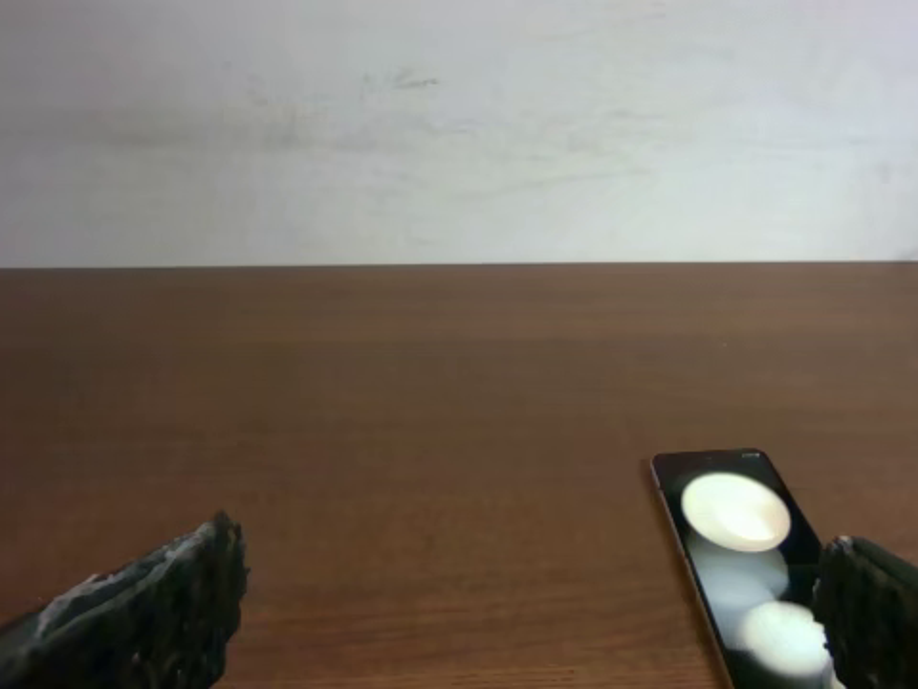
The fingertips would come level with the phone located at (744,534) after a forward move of 17 centimetres.
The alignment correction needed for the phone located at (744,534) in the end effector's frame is 10 centimetres to the right and 15 centimetres down.
